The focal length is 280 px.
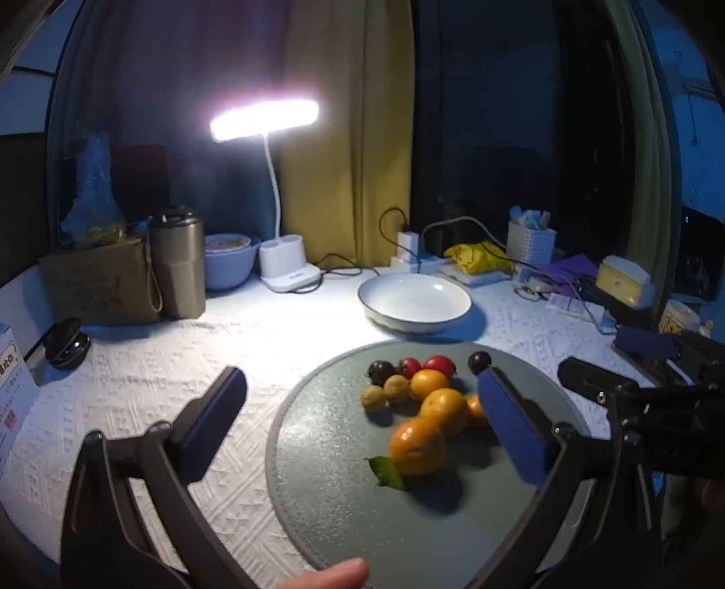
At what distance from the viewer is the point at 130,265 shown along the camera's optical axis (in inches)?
11.45

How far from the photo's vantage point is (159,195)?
404 mm

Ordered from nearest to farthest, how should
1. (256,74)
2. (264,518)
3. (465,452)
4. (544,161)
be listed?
(264,518), (465,452), (256,74), (544,161)

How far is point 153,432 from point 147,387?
0.251 metres

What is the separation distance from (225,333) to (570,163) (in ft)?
3.798

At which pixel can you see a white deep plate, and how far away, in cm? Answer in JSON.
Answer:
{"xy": [415, 296], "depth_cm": 47.1}

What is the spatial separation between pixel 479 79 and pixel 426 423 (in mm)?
810

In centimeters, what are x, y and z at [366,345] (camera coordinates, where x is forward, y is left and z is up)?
(34.3, -0.8, -6.6)

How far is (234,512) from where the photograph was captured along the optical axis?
0.136m

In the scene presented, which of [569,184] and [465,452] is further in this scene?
[569,184]

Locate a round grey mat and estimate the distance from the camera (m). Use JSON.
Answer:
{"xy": [340, 499], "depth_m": 0.159}

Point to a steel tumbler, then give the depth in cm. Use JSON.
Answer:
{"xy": [176, 267], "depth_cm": 32.5}

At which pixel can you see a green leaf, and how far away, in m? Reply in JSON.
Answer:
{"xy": [385, 471], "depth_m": 0.178}

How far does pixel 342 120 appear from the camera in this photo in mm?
428

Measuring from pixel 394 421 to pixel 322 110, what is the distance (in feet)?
1.599

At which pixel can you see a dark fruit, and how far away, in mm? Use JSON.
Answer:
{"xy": [379, 371], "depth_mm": 267}

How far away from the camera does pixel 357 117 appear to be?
45.4 cm

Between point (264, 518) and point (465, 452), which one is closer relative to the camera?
point (264, 518)

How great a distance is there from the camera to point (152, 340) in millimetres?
308

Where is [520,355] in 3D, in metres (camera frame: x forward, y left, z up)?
(0.319, -0.213, -0.083)

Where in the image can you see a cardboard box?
[95, 285]

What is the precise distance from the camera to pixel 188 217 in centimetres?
31.8

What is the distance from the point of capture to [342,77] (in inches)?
15.00
